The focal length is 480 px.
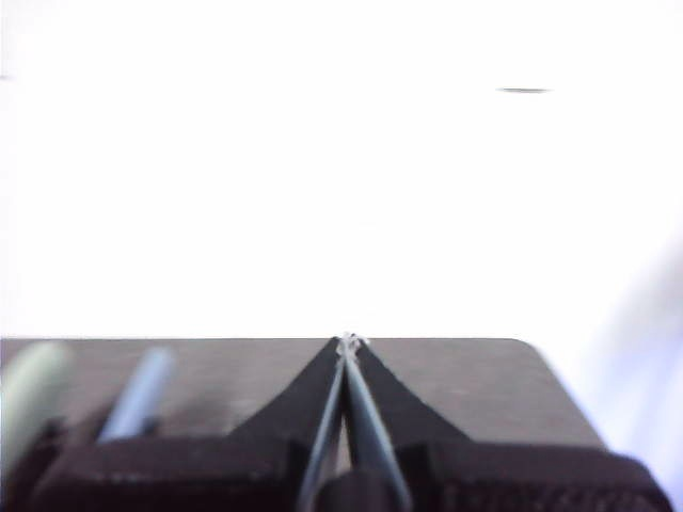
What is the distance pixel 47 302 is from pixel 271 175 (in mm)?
479

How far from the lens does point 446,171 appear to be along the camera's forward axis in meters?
0.81

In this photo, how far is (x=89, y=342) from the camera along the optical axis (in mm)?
890

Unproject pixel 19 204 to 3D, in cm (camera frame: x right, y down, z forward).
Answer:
(-55.9, -8.5, 81.7)

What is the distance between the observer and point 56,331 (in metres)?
0.90

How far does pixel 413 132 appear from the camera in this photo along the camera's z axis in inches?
31.05

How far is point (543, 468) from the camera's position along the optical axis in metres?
0.06

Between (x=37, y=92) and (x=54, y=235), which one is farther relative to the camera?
(x=54, y=235)

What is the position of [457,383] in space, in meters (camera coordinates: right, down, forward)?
(0.180, 0.217, 0.810)

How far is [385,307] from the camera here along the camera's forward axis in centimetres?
91.2

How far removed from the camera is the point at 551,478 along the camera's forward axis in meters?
0.05

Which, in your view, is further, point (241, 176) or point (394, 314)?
point (394, 314)

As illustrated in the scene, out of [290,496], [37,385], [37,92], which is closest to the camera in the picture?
[290,496]

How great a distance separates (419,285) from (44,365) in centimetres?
59.6

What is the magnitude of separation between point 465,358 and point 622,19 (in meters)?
0.60

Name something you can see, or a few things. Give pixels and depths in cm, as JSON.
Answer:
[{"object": "green plate", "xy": [29, 388], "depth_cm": 50.0}]

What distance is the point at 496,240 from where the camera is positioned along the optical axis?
0.86 meters

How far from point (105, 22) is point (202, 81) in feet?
0.51
